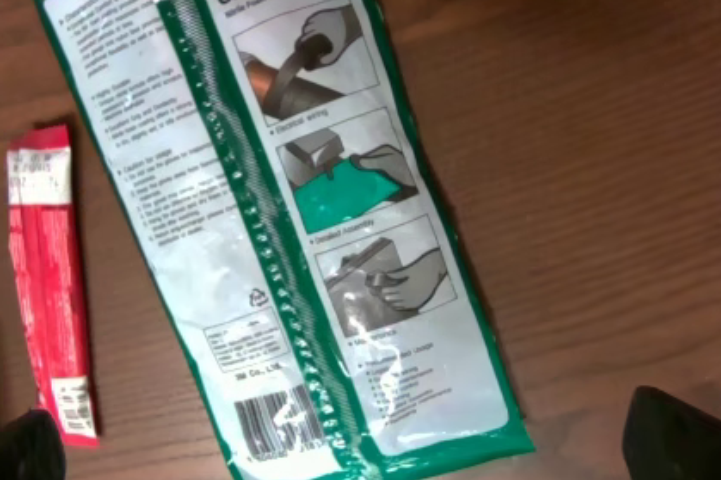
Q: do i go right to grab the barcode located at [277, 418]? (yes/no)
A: No
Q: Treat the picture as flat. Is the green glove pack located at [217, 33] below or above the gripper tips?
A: Above
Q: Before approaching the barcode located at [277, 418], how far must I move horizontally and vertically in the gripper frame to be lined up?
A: Left by 2.4 centimeters, down by 10.7 centimeters
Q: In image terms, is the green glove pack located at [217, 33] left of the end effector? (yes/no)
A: Yes
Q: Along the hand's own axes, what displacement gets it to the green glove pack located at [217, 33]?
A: Left by 4.6 centimeters, up by 5.5 centimeters, forward by 16.8 centimeters
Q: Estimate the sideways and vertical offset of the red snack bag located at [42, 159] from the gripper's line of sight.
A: Left by 12.7 centimeters, up by 0.3 centimeters
